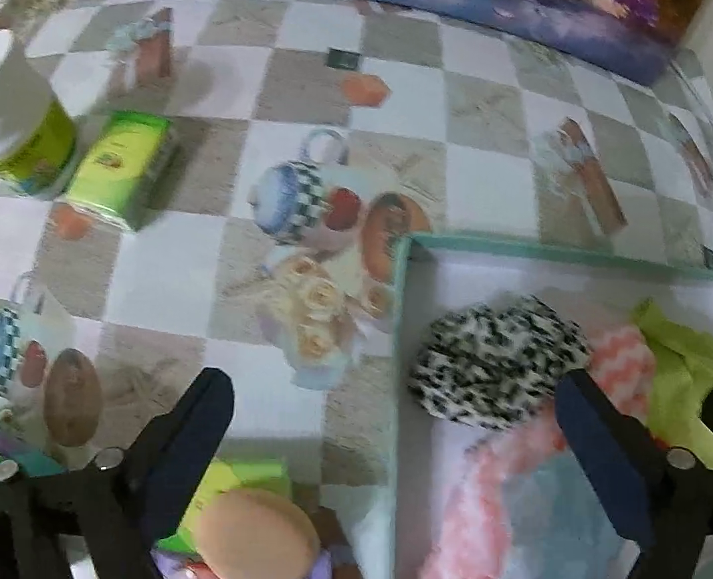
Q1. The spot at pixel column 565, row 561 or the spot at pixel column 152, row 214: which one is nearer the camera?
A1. It looks like the spot at pixel column 565, row 561 is nearer.

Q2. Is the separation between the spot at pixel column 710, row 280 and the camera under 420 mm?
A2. yes

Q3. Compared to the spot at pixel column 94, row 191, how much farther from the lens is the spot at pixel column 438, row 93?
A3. The spot at pixel column 438, row 93 is farther by 69 mm.

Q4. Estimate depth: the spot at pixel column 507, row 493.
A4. Close to 147 mm.

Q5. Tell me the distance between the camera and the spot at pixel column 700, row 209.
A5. It's roughly 269 mm from the lens.

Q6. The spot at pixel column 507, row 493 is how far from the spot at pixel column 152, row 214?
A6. The distance is about 226 mm.

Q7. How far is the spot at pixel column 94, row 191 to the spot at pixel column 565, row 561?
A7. Roughly 302 mm in a straight line.

